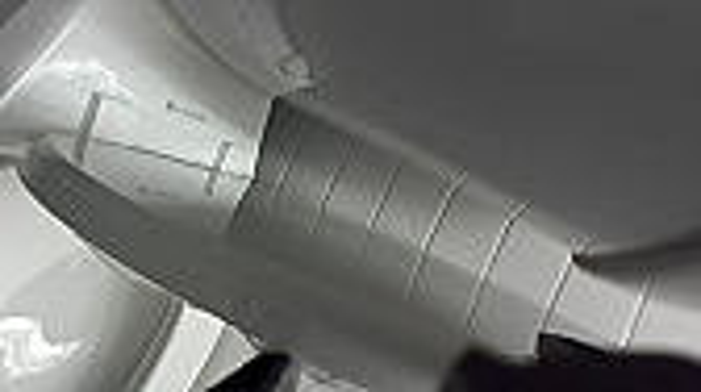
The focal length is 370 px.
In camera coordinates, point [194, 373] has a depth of 44.2 cm.
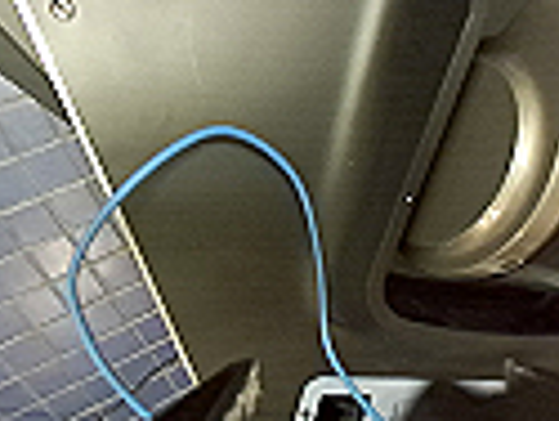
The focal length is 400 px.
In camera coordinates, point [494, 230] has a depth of 17.0 cm.
